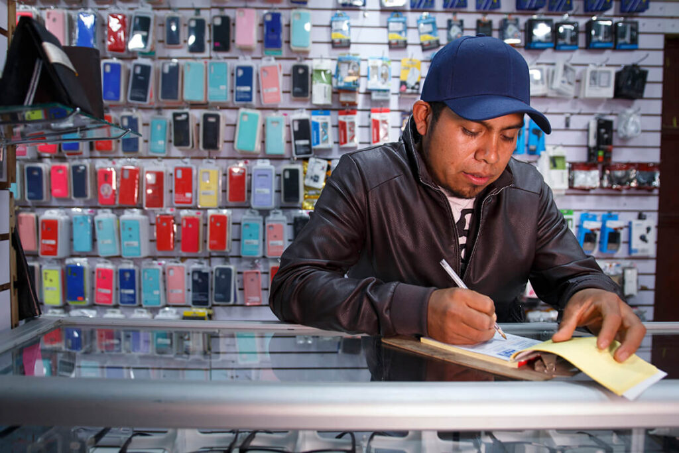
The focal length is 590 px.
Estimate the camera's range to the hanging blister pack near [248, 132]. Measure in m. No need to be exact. 2.4
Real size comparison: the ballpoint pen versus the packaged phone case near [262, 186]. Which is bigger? packaged phone case
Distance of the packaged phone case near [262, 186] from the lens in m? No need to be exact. 2.4
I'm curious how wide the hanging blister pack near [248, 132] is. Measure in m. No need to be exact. 0.1
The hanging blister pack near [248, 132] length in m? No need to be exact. 0.2
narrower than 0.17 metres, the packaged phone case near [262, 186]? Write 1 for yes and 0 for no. 1
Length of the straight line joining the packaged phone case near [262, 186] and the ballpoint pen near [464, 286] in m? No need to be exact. 1.6
